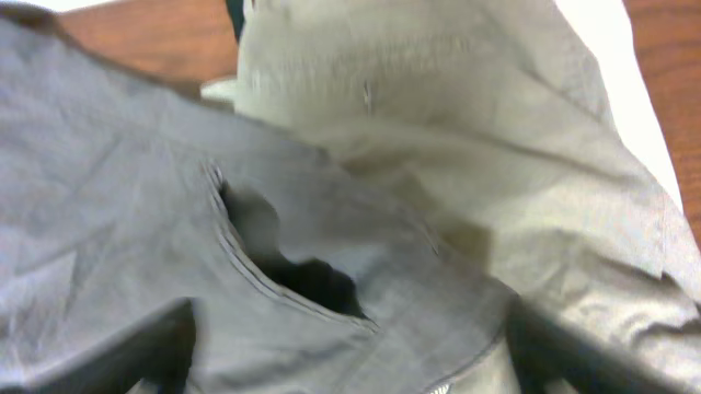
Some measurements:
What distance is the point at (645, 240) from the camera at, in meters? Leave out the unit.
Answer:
0.185
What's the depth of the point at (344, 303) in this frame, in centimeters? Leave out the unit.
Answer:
18.4
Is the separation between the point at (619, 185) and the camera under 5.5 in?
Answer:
No
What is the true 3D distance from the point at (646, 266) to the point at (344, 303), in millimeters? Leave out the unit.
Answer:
158
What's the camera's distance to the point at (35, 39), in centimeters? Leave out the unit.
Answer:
27.0
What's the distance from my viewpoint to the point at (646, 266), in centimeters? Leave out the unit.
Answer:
18.2
